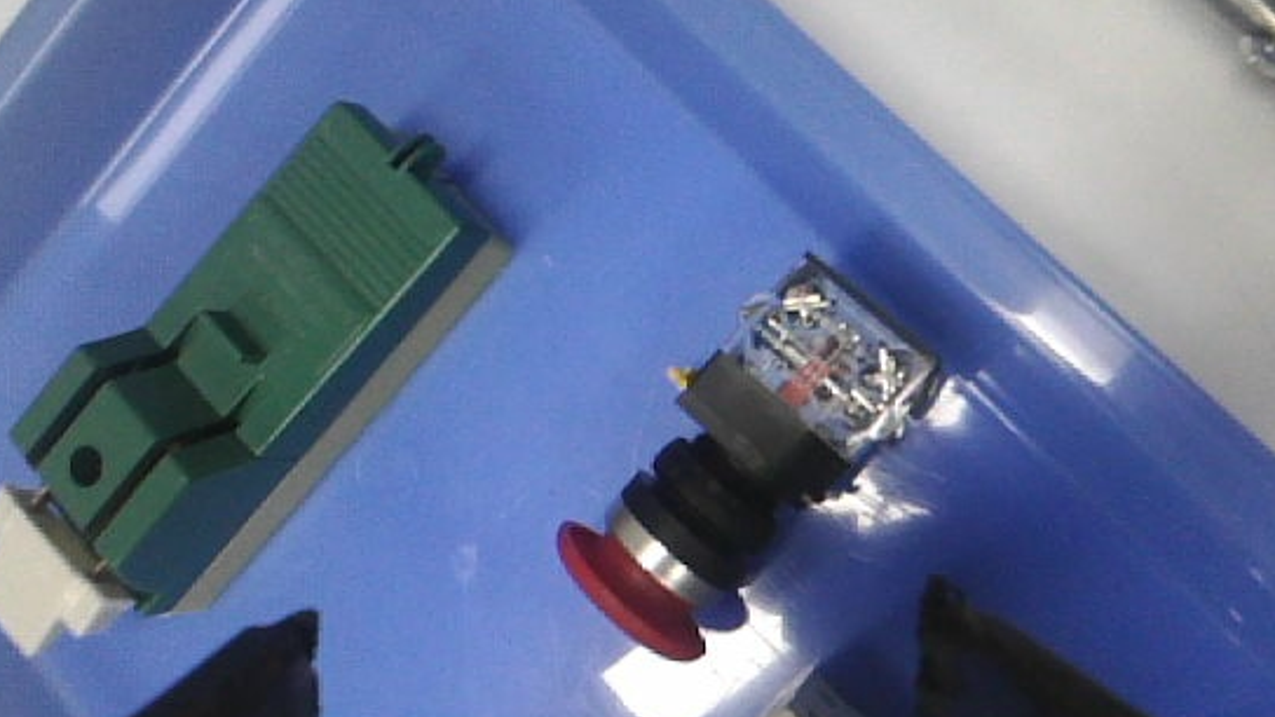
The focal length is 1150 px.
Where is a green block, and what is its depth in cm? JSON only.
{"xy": [179, 434], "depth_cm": 24.0}
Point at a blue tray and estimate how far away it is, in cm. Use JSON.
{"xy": [659, 141], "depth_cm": 25.5}
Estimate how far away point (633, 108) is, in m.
0.257
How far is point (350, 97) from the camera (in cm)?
27.9
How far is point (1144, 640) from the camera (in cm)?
22.1
